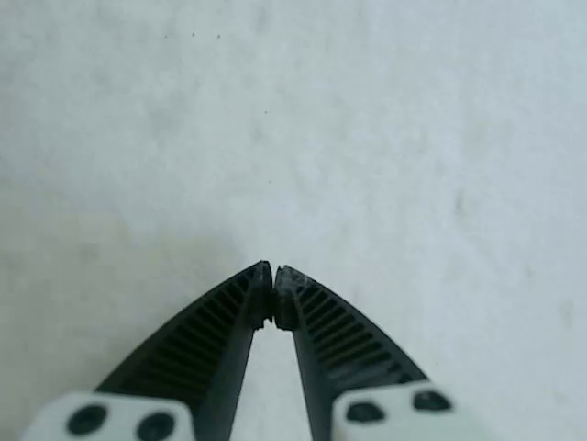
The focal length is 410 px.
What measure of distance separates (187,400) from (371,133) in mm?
150

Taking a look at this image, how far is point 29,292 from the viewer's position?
147 millimetres

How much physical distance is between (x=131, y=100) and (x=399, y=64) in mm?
128

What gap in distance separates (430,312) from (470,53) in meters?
0.140

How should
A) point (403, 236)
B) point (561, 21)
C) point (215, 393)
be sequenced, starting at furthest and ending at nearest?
point (561, 21)
point (403, 236)
point (215, 393)

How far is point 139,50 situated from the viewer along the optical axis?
0.172 meters

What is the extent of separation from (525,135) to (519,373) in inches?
4.85

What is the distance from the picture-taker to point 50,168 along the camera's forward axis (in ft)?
0.509

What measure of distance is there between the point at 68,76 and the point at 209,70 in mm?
55

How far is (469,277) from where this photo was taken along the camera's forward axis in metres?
0.200

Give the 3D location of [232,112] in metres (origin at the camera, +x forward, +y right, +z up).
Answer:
(0.179, -0.031, 0.047)

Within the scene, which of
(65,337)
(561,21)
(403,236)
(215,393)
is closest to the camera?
(215,393)

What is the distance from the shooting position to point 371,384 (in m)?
0.084

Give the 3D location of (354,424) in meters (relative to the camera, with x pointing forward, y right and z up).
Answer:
(0.073, 0.009, -0.036)

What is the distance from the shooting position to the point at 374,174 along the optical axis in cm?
19.4

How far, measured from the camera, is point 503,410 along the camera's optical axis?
19.3 cm

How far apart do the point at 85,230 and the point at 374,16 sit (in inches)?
6.59

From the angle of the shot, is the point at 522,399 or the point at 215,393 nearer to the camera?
the point at 215,393

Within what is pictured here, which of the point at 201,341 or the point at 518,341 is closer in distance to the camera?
the point at 201,341

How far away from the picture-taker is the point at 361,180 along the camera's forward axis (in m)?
0.192

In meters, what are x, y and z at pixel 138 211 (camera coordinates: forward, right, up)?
(0.161, -0.064, 0.004)

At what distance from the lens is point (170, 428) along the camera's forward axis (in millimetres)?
73
